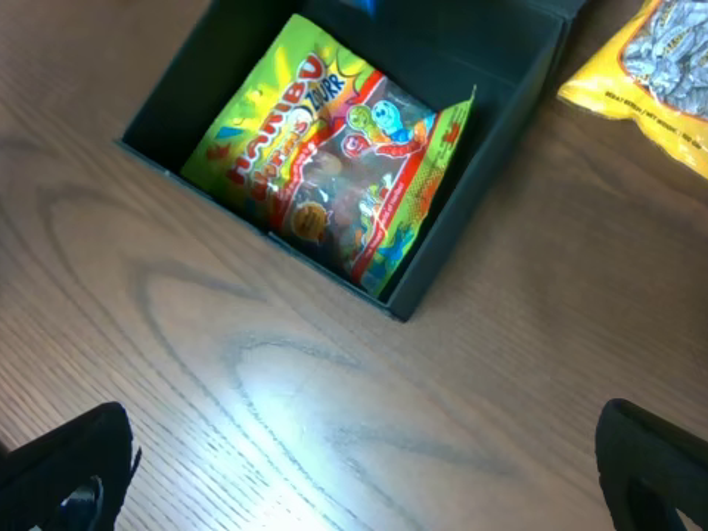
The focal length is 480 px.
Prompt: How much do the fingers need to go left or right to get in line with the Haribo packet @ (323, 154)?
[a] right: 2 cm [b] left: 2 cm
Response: b

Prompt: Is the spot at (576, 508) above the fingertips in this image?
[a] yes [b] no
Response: b

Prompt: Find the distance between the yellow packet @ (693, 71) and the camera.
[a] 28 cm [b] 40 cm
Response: a

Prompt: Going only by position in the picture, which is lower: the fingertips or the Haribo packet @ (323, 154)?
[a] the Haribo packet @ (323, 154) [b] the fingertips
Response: b

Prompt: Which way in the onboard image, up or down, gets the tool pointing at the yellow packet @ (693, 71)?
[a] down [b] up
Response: b

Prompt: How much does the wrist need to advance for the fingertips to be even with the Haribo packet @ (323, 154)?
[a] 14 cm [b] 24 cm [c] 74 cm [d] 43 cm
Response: b

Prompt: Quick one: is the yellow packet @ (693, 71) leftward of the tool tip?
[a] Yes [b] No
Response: b

